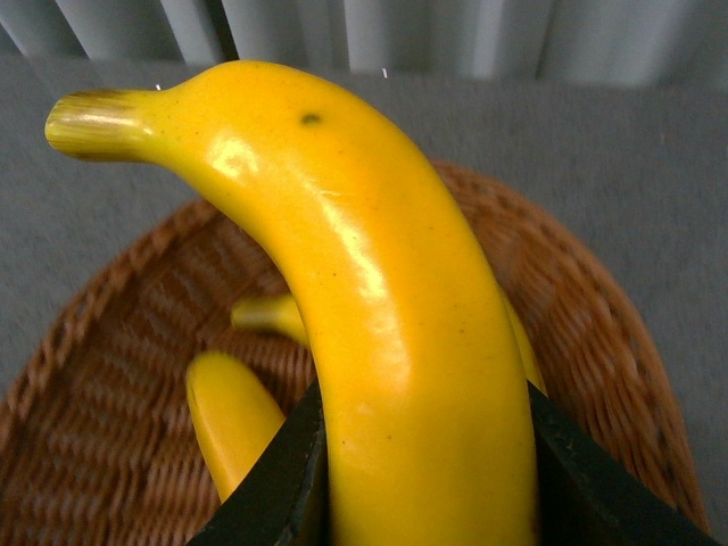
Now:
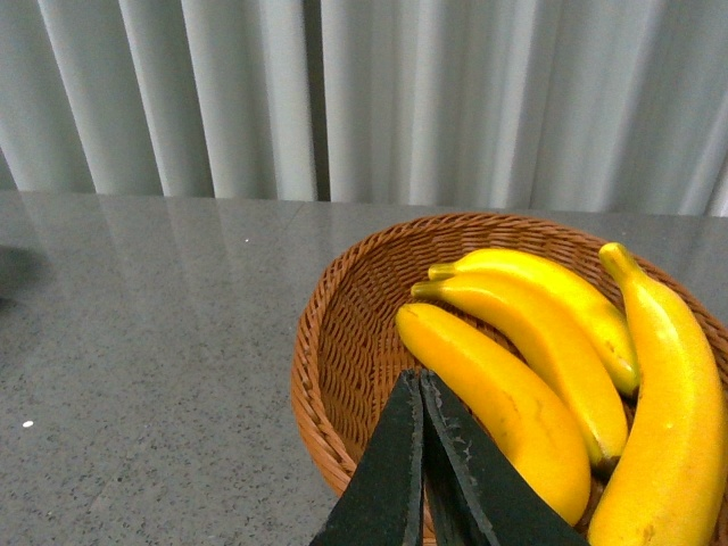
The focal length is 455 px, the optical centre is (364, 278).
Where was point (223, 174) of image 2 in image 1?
[87, 23]
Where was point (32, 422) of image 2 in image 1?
out of view
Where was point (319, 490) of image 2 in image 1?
out of view
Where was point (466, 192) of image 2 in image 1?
[440, 47]
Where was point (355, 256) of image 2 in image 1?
[133, 263]
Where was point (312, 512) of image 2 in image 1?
out of view
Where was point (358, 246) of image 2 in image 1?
[149, 236]
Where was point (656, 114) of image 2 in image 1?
out of view
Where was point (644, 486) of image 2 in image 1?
out of view
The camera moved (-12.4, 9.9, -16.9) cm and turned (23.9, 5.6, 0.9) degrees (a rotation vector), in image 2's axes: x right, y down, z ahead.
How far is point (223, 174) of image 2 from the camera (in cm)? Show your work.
In image 1: (87, 23)
Lens distortion: small
Without the rotation = (87, 23) rotated by (-23.9, -5.6, -0.9) degrees = (61, 231)
Parallax in x = 61 - 223 = -162 px
Pixels from centre = 61 - 364 = -303 px
Depth = (focal length * move right - pixels from centre * move ahead) / parallax = (455 * (-12.4) - (-303) * (-16.9)) / (-162) = (-5642 - 5120.7) / (-162) = -10762.7 / (-162) = 66.4 cm
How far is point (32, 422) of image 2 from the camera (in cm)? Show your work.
In image 1: out of view, so can't triangulate
Depth by eye ~ 29.8 cm
